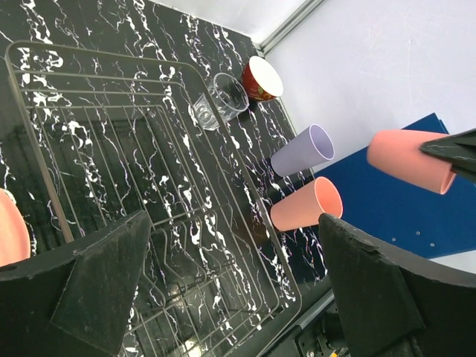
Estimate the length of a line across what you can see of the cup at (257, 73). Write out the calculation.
Real span ≈ 10.8 cm
Opposite edges: (250, 58), (270, 99)
Span in pixels = sqrt((270 - 250)^2 + (99 - 58)^2) = 46 px
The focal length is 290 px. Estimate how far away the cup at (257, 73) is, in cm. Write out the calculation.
Depth = focal length * real span / span in pixels = 290 * 10.8 / 46 = 68.1 cm
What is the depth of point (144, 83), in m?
0.527
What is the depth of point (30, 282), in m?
0.062
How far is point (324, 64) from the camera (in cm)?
83.5
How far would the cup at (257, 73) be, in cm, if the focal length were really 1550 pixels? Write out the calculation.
Depth = focal length * real span / span in pixels = 1550 * 10.8 / 46 = 363.9 cm
